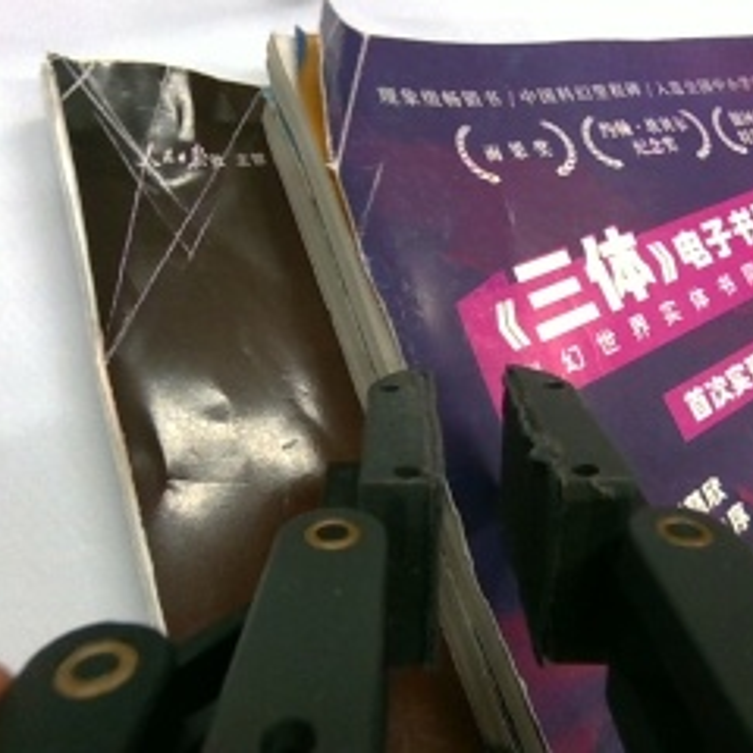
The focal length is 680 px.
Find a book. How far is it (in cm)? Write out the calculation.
Position in the image: (233, 406)
Endpoints: (95, 352), (322, 301)
Apparent size = √((322 − 95)² + (352 − 301)²) = 233 px
Real size ≈ 4.1 cm
Depth = focal length × real size / apparent size = 680 × 4.1 / 233 = 12.0 cm
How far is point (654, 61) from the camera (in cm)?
17.4
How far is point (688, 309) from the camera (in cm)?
14.8
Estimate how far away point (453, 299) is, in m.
0.110
